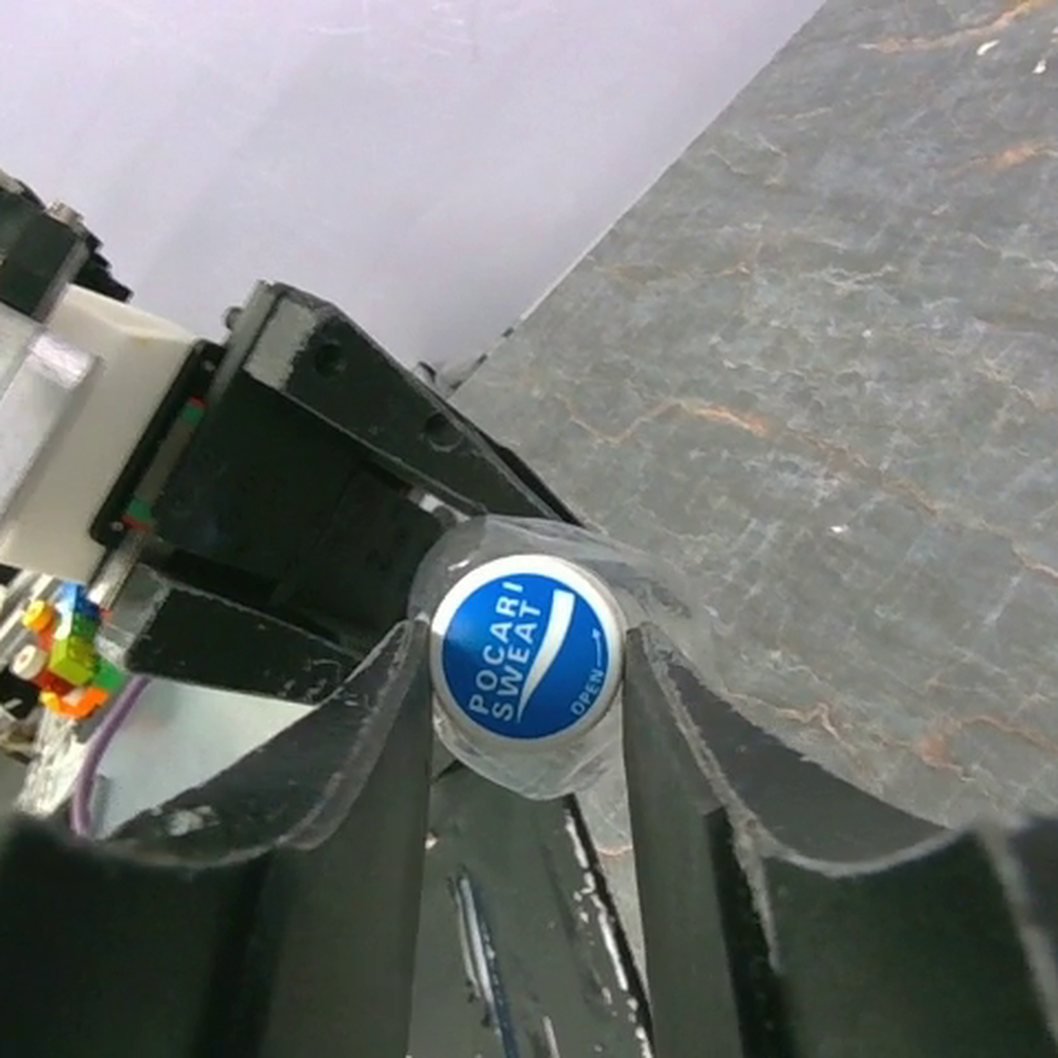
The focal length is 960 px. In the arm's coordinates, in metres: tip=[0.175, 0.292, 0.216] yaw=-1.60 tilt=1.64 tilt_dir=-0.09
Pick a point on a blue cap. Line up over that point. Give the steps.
Blue cap: pixel (527, 618)
Going straight down, the gripper lands at: (1026, 984)
Offset right in the picture ~ 0.008 m (measured in the arm's xy plane; from this camera angle, the point appears left of the landing spot)
Offset up in the picture ~ -0.006 m (measured in the arm's xy plane; from this camera angle, the point appears above the landing spot)
Picture right, in the arm's axes = (cos(yaw), sin(yaw)) = (cos(-1.60), sin(-1.60)) = (-0.029, -1.000)
Picture up, in the arm's axes = (-sin(yaw), cos(yaw)) = (1.000, -0.029)
Move = offset right * picture right + offset up * picture up = 0.008 * (-0.029, -1.000) + (-0.006) * (1.000, -0.029) = (-0.006, -0.008) m
Goal = tip + move = (0.175, 0.292) + (-0.006, -0.008) = (0.169, 0.284) m
Distance to move = sqrt((-0.006)**2 + (-0.008)**2) = 0.010 m
Lined up to begin with (within 0.02 m)? 0.010 < 0.02, so yes
